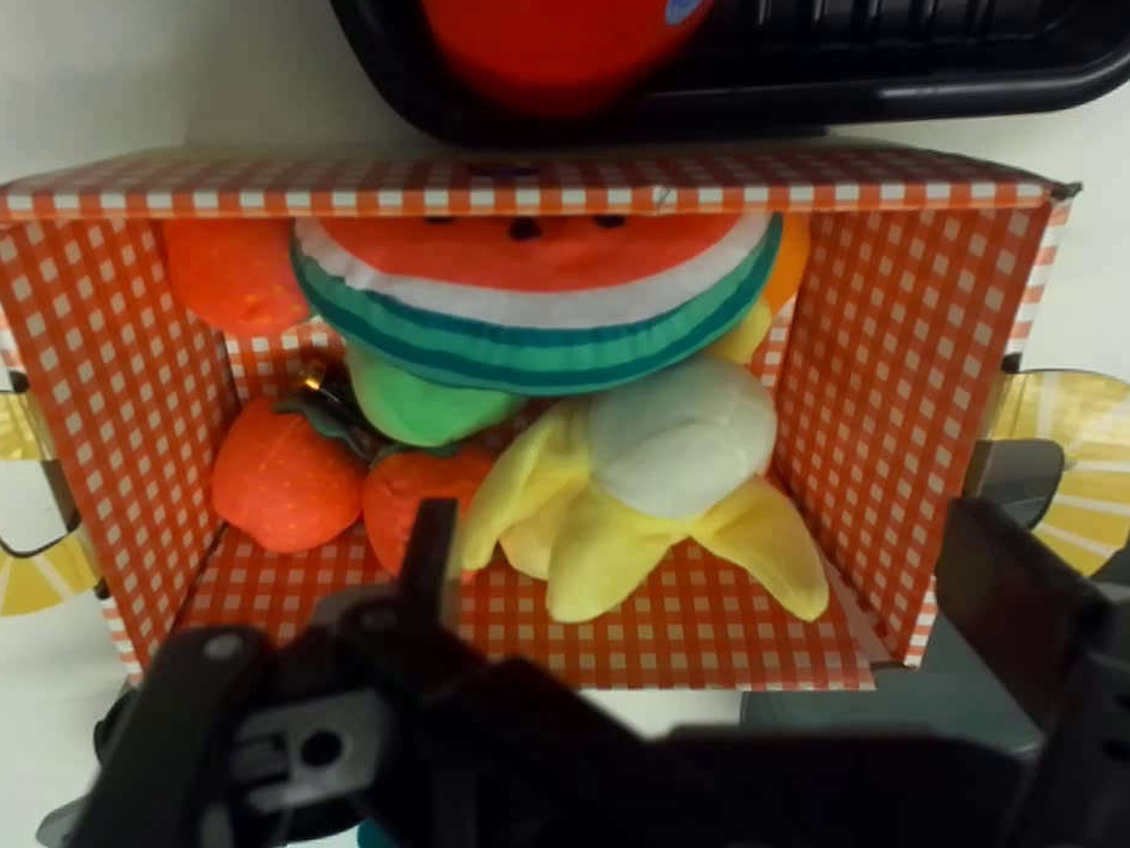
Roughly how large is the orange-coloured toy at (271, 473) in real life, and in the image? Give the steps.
Actual span ≈ 5.3 cm
Opposite edges: (224, 440), (347, 527)
Apparent span = √((347 − 224)² + (527 − 440)²) = 151 px
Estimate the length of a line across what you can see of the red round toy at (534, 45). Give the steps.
Actual span ≈ 6.3 cm
Opposite edges: (438, 45), (680, 45)
Apparent span = 680 − 438 = 242 px
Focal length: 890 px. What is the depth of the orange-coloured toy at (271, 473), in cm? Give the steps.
Distance from the camera = focal length × actual span / apparent span = 890 × 5.3 / 151 = 31.2 cm
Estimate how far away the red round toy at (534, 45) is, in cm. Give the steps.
Distance from the camera = focal length × actual span / apparent span = 890 × 6.3 / 242 = 23.2 cm
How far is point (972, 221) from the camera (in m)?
0.236
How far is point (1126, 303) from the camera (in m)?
0.347
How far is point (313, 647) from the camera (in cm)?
11.8
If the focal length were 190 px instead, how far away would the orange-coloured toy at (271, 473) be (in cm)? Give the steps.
Distance from the camera = focal length × actual span / apparent span = 190 × 5.3 / 151 = 6.7 cm
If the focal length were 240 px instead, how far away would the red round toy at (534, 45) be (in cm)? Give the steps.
Distance from the camera = focal length × actual span / apparent span = 240 × 6.3 / 242 = 6.2 cm
